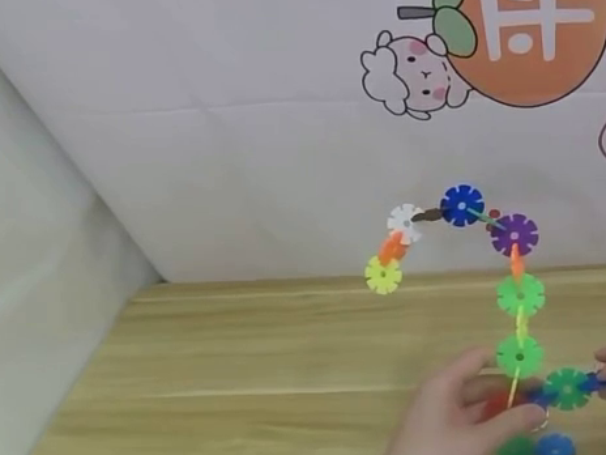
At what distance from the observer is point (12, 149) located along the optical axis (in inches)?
23.97

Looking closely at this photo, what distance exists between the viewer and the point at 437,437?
1.166 feet

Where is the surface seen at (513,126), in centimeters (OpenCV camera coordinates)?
(17.3, -9.6, 50.4)

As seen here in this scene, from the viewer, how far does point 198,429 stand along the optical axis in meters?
0.596

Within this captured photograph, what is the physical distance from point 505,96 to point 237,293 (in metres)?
0.375

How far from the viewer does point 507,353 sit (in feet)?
1.265

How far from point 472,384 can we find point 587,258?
273 mm

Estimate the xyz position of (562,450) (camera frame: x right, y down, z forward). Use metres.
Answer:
(0.200, 0.199, 0.456)

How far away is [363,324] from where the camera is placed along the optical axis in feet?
2.027

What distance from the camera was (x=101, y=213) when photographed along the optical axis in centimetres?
71.0

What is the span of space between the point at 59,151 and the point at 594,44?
1.574 feet

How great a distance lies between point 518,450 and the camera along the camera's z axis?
46.9 cm

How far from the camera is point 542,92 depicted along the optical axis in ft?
1.546

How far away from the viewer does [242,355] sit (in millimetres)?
644

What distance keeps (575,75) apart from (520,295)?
20.6 centimetres

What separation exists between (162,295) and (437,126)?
1.243 feet

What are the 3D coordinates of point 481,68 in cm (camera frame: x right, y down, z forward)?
(13.4, -13.8, 47.0)

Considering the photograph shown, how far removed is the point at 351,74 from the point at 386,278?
184 mm
